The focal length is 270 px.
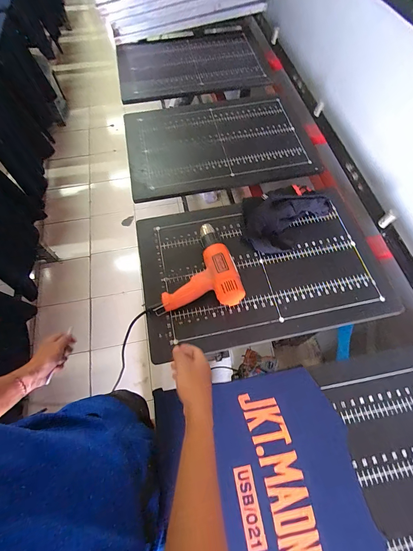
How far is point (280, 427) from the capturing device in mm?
543

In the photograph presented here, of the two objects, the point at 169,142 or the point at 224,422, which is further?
the point at 169,142

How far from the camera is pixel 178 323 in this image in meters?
0.645

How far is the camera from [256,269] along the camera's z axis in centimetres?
70.0

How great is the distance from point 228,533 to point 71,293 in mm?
1582

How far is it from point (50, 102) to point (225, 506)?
2.785m

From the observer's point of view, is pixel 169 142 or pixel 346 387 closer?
pixel 346 387

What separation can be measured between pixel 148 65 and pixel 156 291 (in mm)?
1108

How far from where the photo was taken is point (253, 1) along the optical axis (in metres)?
1.241

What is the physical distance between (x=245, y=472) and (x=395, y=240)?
668 millimetres

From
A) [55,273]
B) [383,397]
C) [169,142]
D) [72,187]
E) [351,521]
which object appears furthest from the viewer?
[72,187]

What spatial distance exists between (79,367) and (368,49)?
2129 millimetres

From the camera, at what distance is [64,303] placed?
1722 mm

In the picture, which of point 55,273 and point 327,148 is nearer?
point 327,148

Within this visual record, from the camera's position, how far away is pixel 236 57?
117.6 cm

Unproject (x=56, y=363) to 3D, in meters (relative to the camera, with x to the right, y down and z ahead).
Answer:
(-0.333, 0.195, 0.602)

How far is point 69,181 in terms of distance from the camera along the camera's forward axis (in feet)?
7.849

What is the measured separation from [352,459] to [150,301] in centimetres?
52.6

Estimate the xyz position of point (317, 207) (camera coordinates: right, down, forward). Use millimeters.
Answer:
(307, -187, 751)

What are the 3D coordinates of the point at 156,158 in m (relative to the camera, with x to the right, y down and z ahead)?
(-0.177, -0.409, 0.953)

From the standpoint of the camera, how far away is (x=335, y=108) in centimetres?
94.4

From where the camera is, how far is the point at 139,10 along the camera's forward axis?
3.913 feet

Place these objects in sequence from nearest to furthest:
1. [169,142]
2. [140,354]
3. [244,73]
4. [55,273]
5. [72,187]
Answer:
1. [169,142]
2. [244,73]
3. [140,354]
4. [55,273]
5. [72,187]
